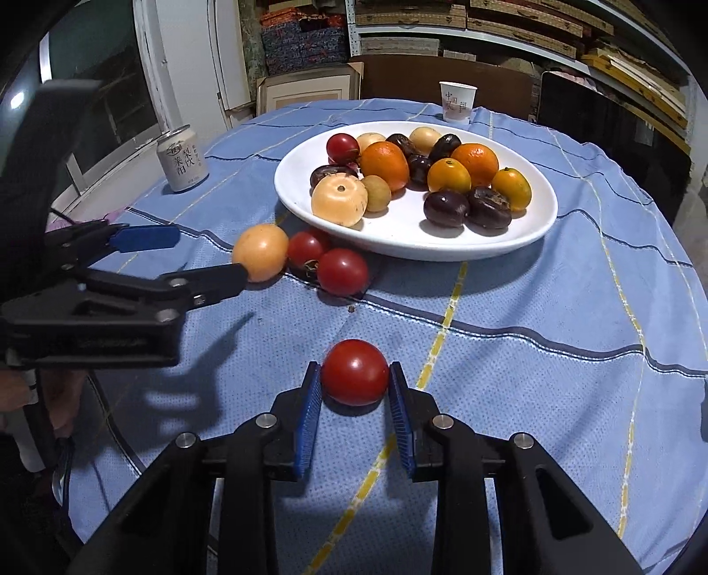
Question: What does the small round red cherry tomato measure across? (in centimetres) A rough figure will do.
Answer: 3 centimetres

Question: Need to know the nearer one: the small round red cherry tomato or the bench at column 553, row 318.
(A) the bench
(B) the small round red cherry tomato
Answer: (B)

